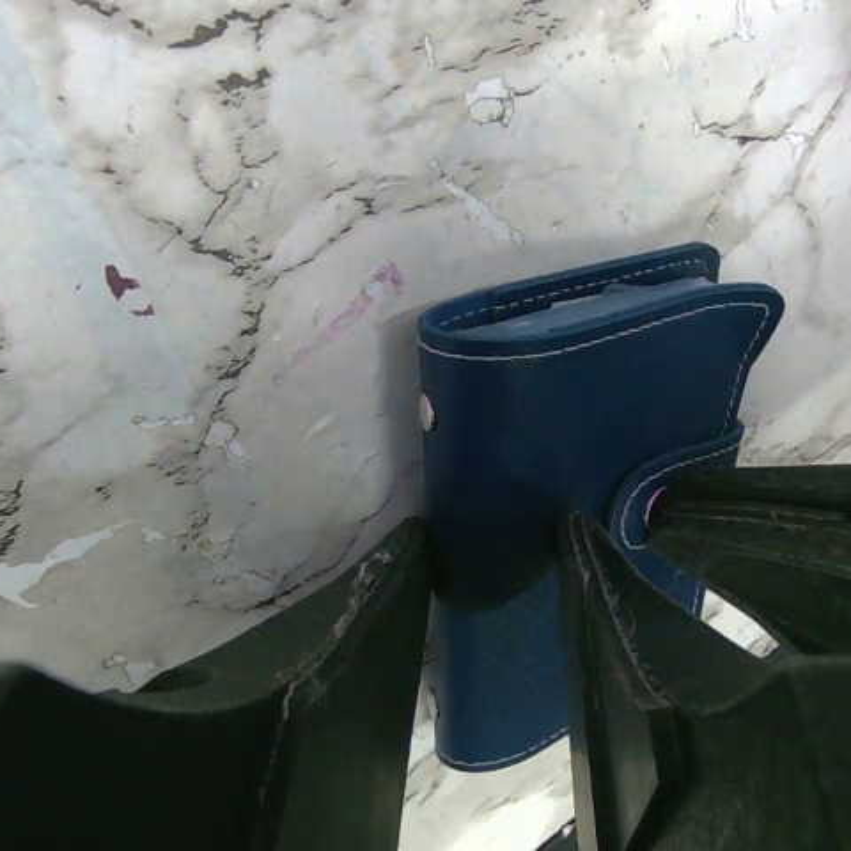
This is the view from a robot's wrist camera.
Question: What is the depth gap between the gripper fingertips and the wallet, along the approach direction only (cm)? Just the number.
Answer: 1.3

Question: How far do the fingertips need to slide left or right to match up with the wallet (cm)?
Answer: 1.6 to the right

